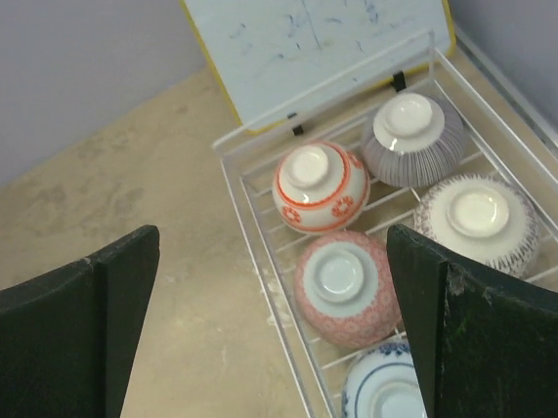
What is the fingertip distance to the orange-and-white bowl at pixel column 321, row 187?
Answer: roughly 24.9 cm
Give the lateral move that would center the gripper on the pink bowl at pixel column 345, row 297.
Answer: 6.2 cm right
how much further forward from the jaw tips to the pink bowl at pixel column 345, row 297
Answer: roughly 5.7 cm
